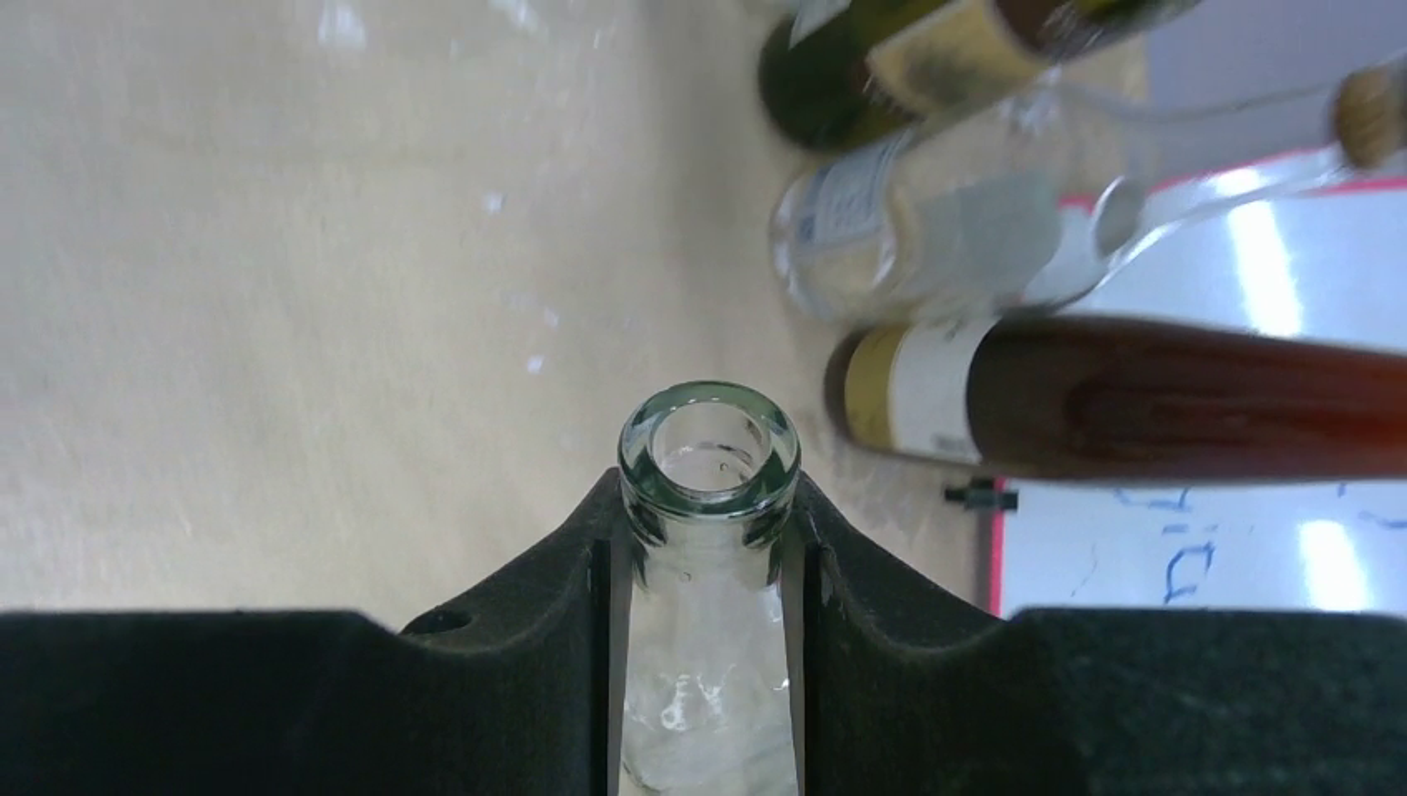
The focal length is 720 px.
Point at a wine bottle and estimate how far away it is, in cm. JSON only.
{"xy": [1057, 397], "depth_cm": 27.3}
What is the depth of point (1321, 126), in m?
0.186
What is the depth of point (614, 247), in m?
0.336
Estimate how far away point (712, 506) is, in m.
0.116
